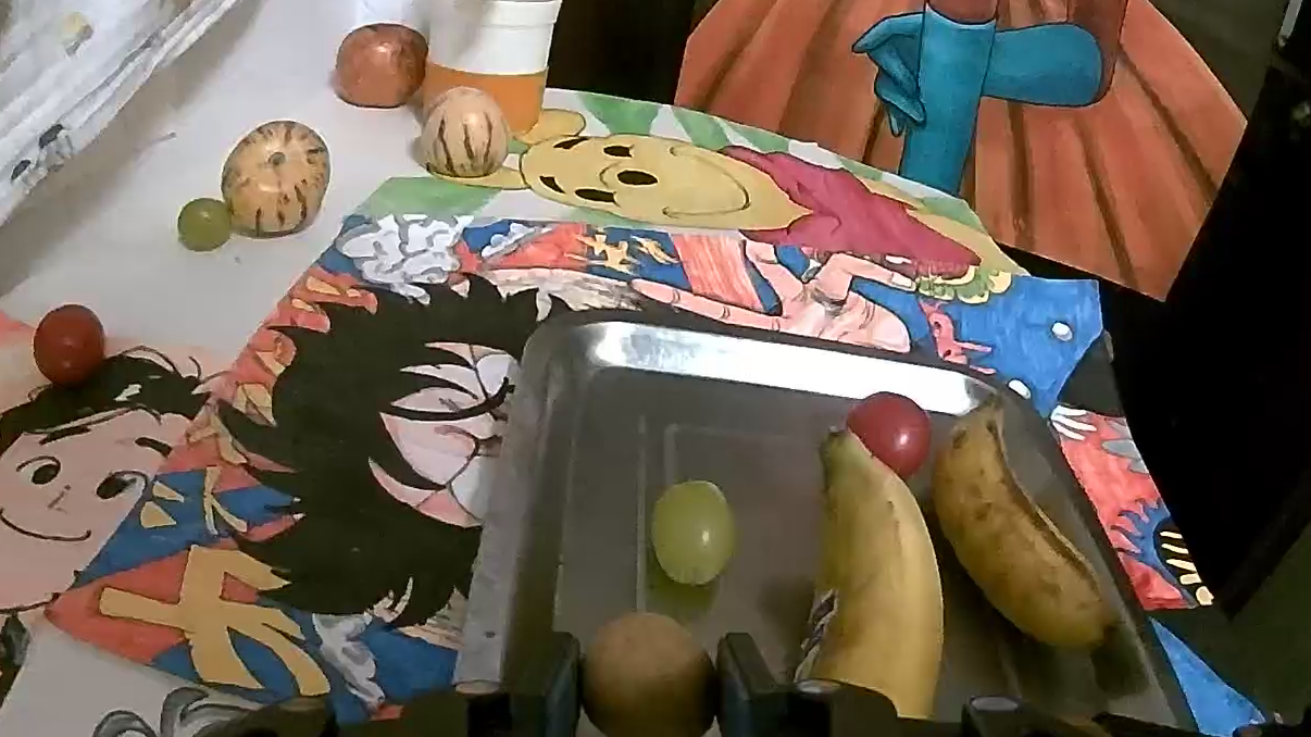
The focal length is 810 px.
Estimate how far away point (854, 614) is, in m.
0.19
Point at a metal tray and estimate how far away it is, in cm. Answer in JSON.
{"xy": [575, 399], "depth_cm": 27.8}
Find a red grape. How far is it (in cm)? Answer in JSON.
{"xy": [890, 433], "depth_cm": 26.0}
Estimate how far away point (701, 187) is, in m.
0.47
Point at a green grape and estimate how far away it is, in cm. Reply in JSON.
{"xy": [690, 529], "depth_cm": 21.5}
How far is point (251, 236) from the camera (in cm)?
33.5
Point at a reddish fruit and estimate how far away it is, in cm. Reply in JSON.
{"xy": [381, 65], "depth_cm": 47.1}
